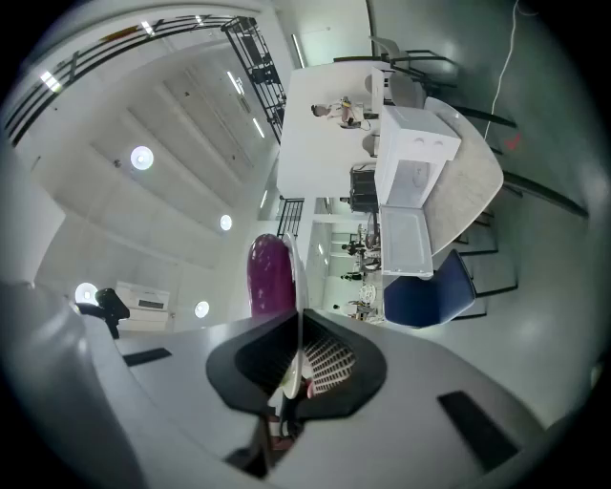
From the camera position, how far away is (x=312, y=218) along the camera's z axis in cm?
532.6

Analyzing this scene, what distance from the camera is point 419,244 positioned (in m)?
0.597

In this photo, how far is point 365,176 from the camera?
350.3 centimetres

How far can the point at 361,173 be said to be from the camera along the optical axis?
11.648ft

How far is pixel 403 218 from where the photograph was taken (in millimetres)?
671

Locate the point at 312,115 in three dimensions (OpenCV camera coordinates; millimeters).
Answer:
(168, -2858, 2609)

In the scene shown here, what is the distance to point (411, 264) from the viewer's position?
578mm

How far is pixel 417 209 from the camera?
2.185 ft

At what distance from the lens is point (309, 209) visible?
17.922 ft

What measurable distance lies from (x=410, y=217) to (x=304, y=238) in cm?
454.2

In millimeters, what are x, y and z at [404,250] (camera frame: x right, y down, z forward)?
(475, 40, 612)

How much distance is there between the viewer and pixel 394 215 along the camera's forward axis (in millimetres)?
687

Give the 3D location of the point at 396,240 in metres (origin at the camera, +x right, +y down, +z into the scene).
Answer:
(0.451, -0.011, 0.641)
